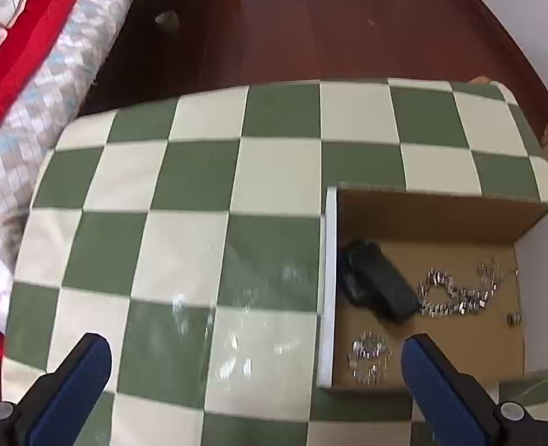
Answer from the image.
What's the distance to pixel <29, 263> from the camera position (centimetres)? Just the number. 28.8
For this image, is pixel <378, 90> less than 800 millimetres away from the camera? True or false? true
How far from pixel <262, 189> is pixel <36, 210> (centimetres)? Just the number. 24.1
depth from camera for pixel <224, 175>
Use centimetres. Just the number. 31.0
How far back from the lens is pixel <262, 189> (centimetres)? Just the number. 30.1
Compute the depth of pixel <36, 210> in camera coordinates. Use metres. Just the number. 0.313
